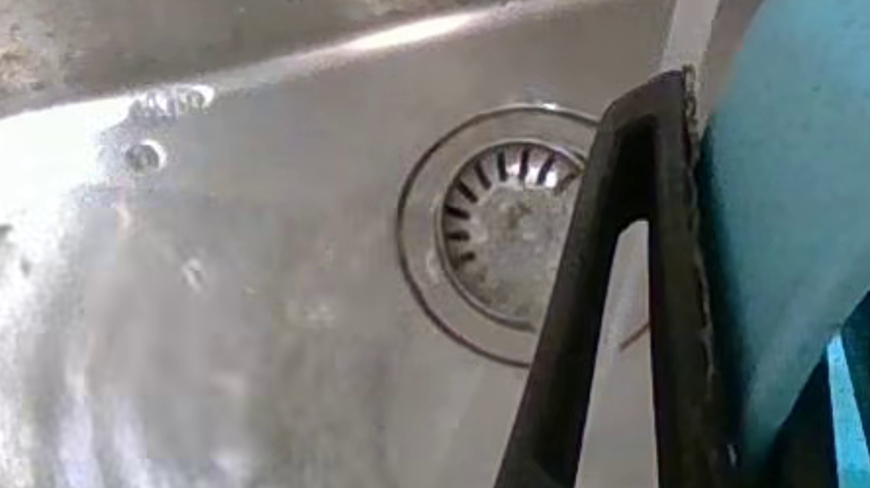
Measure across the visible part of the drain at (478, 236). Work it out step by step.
Actual span: about 9.9 cm
Endpoints: (452, 336), (512, 108)
Span in pixels = sqrt((512 - 452)^2 + (336 - 108)^2) = 236 px
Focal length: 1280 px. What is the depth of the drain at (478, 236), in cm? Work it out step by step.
Depth = focal length * actual span / span in pixels = 1280 * 9.9 / 236 = 53.7 cm
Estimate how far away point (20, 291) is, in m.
0.464
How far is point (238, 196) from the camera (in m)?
0.493
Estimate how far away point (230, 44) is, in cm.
50.5
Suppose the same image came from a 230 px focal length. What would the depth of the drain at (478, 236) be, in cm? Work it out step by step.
Depth = focal length * actual span / span in pixels = 230 * 9.9 / 236 = 9.6 cm
